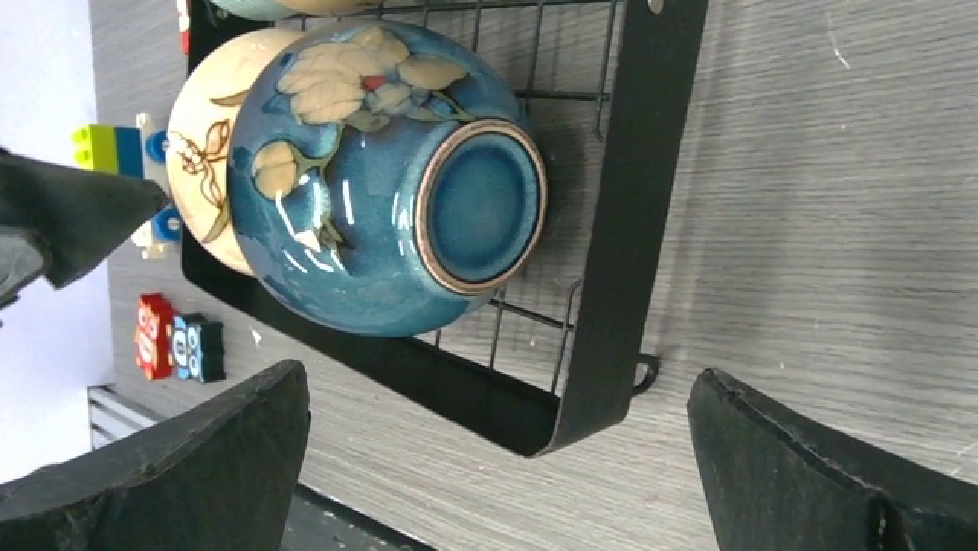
Distance the end effector must still advance to draw level with the dark blue round ceramic bowl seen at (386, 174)?
[A] 0.107 m
[B] 0.076 m
[C] 0.054 m
-> [B]
How much farther forward along the gripper's axis is the dish rack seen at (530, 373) than the fingertips?
[A] 0.190 m
[B] 0.133 m
[C] 0.093 m
-> [C]
Check: the dish rack lies to the left of the end effector?
[A] No
[B] Yes
-> [A]
The dark blue round ceramic bowl, left or right of the fingertips, and how much?
[A] 0.035 m left
[B] 0.035 m right
-> [A]
